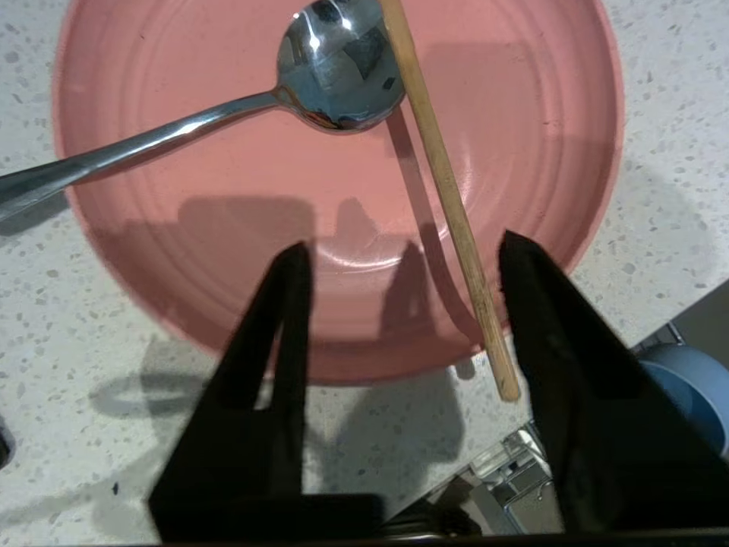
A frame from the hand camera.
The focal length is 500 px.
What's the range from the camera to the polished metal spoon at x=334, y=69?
The range from the camera to the polished metal spoon at x=334, y=69 is 0.176m.
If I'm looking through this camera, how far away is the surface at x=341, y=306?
The distance from the camera to the surface at x=341, y=306 comes out to 0.188m.
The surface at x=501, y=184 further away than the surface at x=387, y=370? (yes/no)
yes
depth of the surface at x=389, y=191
From the viewpoint of this photo, the surface at x=389, y=191 is 0.194m away.
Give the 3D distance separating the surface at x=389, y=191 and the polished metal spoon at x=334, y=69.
The 3D distance between the surface at x=389, y=191 and the polished metal spoon at x=334, y=69 comes to 0.049m.
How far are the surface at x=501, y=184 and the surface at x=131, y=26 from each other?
The surface at x=131, y=26 lies at a distance from the surface at x=501, y=184 of about 0.151m.
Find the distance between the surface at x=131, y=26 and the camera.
From the viewpoint of this photo, the surface at x=131, y=26 is 0.183m away.
